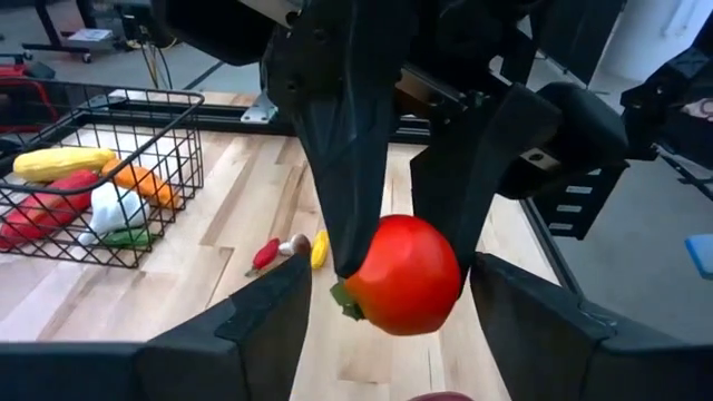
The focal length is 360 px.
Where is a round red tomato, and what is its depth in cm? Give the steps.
Pixel: (402, 287)
Edges: (380, 326), (436, 230)
Size in pixels = sqrt((436 - 380)^2 + (326 - 230)^2) = 111 px
Real size: about 3.0 cm
Distance from the camera = focal length * real size / size in pixels = 360 * 3.0 / 111 = 9.7 cm
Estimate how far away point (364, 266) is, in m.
0.093
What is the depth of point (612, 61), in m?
3.448
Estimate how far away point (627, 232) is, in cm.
171.5
